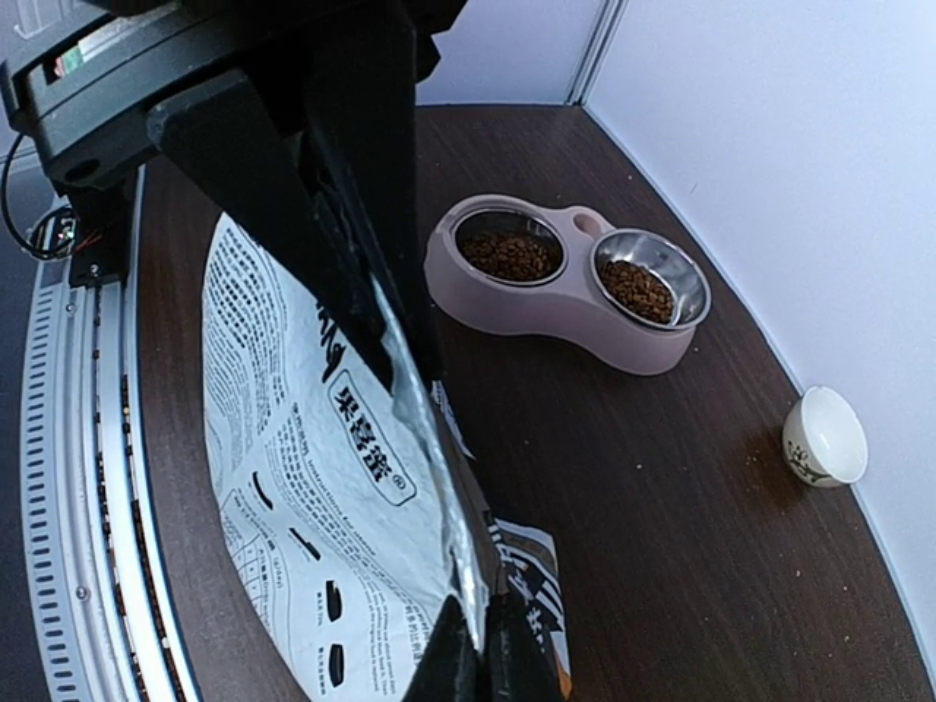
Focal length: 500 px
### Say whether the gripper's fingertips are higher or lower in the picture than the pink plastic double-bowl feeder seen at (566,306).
Lower.

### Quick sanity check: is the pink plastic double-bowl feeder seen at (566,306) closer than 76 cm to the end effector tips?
Yes.

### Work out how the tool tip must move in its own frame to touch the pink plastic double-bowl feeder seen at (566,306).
Right 8.5 cm, down 6.6 cm and forward 38.5 cm.

